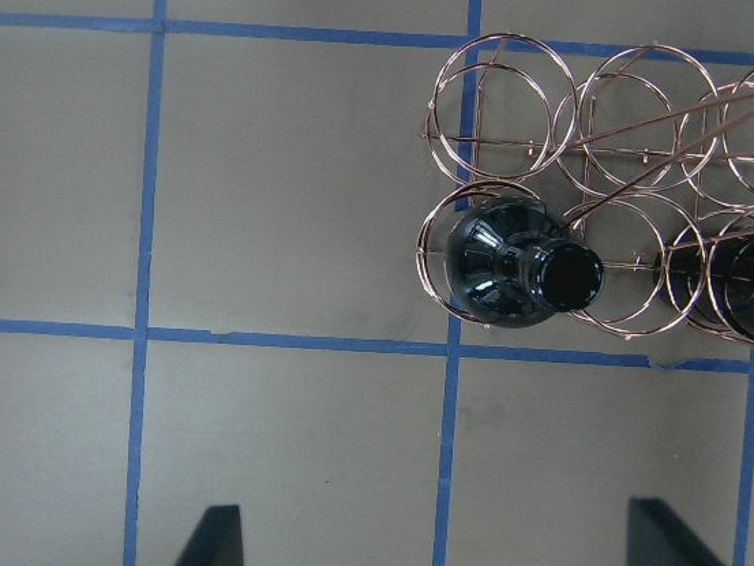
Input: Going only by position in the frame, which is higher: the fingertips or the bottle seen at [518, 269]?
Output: In the frame, the bottle seen at [518, 269] appears higher than the fingertips.
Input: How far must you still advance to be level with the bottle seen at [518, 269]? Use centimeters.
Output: 12.4 cm more.
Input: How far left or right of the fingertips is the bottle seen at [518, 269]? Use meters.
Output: Estimate: 0.047 m to the right.
